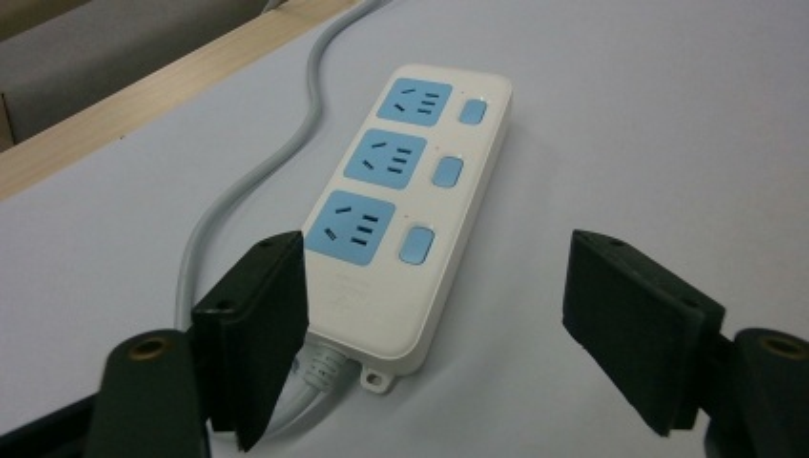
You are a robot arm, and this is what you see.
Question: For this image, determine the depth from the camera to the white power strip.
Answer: I'd estimate 18 cm.

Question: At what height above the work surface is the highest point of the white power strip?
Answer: Its top is 3 cm up.

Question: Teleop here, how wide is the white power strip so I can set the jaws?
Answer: Probably around 7 cm.

